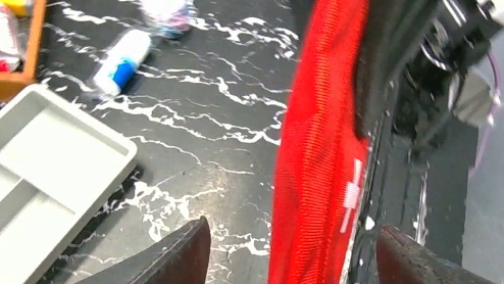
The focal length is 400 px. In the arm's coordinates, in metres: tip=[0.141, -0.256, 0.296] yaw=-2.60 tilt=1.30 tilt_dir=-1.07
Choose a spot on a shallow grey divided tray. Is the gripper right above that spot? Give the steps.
Shallow grey divided tray: at (50, 162)
Going straight down, the gripper lands at: (290, 231)
Offset right in the picture ≈ -0.220 m
Offset up in the picture ≈ 0.147 m
Picture right, in the arm's axes = (cos(yaw), sin(yaw)) = (cos(-2.60), sin(-2.60)) = (-0.857, -0.516)
Picture up, in the arm's axes = (-sin(yaw), cos(yaw)) = (0.516, -0.857)
Move = offset right × picture right + offset up × picture up = -0.220 × (-0.857, -0.516) + 0.147 × (0.516, -0.857) = (0.264, -0.012) m
New position = tip + move = (0.141, -0.256) + (0.264, -0.012) = (0.405, -0.268) m
Length of the move = √(0.264² + (-0.012)²) = 0.264 m
Lined up (within 0.02 m)? 0.264 ≥ 0.02, so no
